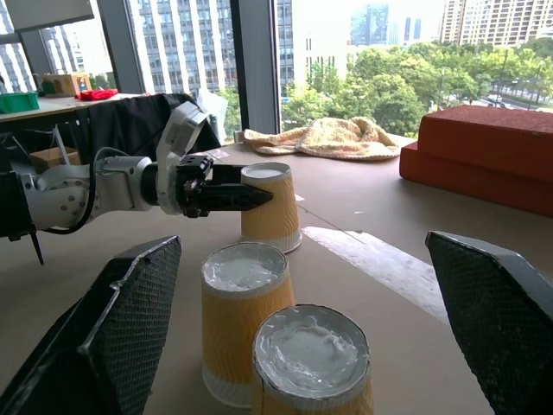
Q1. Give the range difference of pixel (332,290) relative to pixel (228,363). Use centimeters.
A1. Pixel (332,290) is 10.1 cm farther back.

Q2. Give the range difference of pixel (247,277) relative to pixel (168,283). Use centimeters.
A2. Pixel (247,277) is 11.1 cm farther back.

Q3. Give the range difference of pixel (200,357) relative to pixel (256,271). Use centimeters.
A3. Pixel (200,357) is 4.0 cm farther back.

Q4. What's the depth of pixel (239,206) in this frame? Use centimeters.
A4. I'd estimate 32.5 cm.

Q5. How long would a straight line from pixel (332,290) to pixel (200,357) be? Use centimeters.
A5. It comes to 12.4 cm.

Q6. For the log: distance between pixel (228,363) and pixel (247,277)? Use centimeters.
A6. I get 5.2 cm.

